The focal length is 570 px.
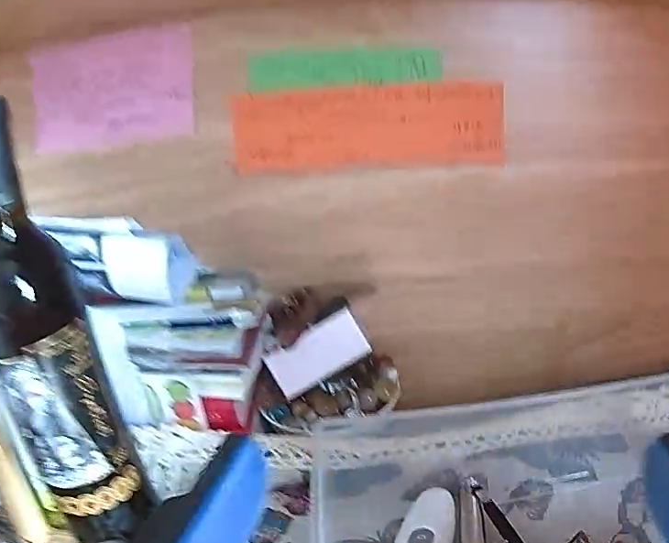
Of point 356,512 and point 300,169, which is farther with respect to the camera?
point 300,169

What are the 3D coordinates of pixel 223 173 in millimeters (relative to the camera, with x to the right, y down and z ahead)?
(-87, -74, 424)

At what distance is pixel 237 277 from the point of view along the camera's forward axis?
42.8 cm

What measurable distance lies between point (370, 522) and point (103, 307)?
214 mm

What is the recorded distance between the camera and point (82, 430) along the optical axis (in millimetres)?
288

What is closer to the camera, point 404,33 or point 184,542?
point 184,542

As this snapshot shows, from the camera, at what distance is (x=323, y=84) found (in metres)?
0.397

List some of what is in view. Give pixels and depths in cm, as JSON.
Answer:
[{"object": "white gadget", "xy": [415, 538], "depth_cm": 29.2}, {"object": "silver tube", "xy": [472, 525], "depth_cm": 29.9}]

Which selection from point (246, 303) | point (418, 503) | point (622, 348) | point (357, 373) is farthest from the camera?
point (622, 348)

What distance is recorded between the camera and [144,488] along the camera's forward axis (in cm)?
33.2

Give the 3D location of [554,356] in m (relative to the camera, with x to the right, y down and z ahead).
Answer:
(0.190, 0.074, 0.460)

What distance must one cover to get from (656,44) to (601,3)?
0.057 metres

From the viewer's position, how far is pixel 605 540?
0.923 ft

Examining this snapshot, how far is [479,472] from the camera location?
0.365 metres

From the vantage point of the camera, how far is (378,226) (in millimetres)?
433

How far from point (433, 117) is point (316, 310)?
0.164m

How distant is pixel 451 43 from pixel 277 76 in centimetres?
12.9

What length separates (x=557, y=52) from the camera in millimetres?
376
